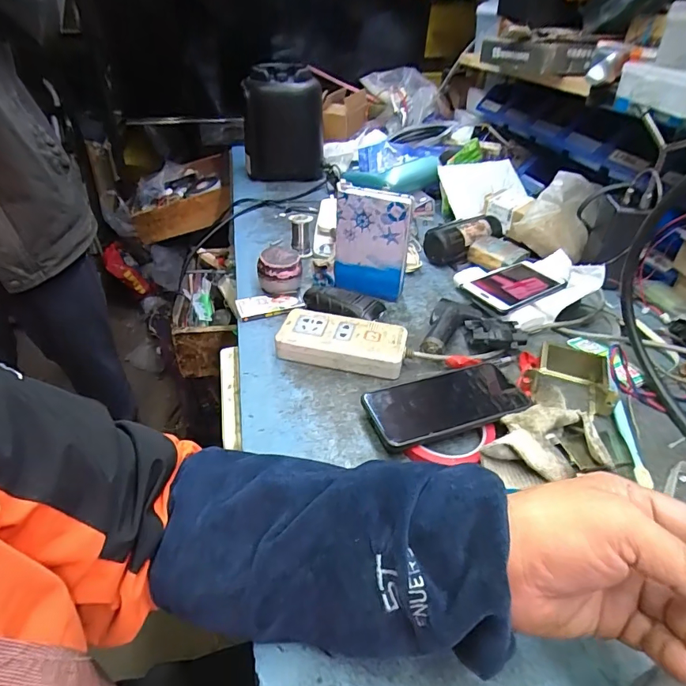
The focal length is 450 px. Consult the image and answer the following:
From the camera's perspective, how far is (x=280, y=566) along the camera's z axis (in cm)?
25.7

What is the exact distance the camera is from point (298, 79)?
93.0 centimetres

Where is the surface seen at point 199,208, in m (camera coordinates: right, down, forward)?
(-0.414, -0.388, 1.290)

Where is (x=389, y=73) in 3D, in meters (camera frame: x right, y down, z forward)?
(0.132, -0.769, 1.279)

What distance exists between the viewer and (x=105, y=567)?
0.864 ft

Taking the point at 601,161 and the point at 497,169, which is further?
the point at 497,169

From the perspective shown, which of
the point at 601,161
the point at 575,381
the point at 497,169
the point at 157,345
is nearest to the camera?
the point at 575,381

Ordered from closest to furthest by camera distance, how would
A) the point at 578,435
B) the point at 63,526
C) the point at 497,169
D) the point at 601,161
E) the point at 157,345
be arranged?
1. the point at 63,526
2. the point at 578,435
3. the point at 601,161
4. the point at 497,169
5. the point at 157,345

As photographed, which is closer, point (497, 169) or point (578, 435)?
point (578, 435)

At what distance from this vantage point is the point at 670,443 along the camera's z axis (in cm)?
44.7

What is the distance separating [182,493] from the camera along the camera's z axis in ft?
0.981

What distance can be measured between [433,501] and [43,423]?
8.42 inches

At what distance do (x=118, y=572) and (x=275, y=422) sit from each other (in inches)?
8.16

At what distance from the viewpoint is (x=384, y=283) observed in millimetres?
638

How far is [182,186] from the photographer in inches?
55.11

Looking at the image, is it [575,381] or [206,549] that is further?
[575,381]

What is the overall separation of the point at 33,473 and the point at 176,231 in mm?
1282

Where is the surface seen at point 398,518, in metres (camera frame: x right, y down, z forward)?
(0.031, 0.097, 0.247)

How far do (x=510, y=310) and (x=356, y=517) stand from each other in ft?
1.370

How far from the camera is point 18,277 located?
76.0 centimetres

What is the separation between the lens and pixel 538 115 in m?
0.931

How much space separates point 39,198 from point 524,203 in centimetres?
81.4

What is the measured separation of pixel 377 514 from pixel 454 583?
5.1 cm
